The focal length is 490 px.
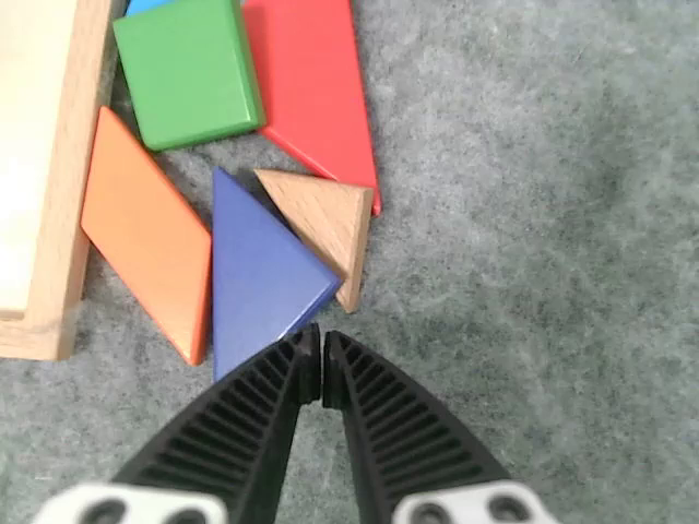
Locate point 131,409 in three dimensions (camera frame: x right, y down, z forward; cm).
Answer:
(-5.7, 4.2, 13.5)

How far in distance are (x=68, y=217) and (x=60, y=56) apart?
4.9 cm

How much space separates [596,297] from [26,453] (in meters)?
0.162

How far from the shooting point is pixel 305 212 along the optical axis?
0.135m

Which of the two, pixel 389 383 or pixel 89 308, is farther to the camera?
pixel 89 308

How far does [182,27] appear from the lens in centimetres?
13.8

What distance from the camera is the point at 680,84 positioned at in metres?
0.150

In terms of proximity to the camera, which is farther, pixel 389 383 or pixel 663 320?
pixel 663 320

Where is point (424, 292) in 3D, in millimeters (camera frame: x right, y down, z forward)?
(23, 10, 140)

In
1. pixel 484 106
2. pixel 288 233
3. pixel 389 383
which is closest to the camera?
pixel 389 383

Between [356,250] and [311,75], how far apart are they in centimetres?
5.2

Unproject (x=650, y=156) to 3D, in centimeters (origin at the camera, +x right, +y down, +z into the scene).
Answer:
(9.1, -2.9, 14.8)

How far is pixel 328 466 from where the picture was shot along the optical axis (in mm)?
134

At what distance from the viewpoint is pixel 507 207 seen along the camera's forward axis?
0.145m

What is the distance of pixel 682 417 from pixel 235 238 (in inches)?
5.19

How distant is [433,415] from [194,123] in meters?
0.097

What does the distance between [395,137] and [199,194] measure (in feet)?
0.196

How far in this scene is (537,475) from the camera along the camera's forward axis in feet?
0.441

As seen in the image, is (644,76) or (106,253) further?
(644,76)

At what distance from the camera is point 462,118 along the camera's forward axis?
148mm

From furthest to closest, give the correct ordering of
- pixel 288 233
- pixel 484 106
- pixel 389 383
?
pixel 484 106, pixel 288 233, pixel 389 383

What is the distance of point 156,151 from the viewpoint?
14.3cm

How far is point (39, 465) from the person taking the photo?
0.435 ft
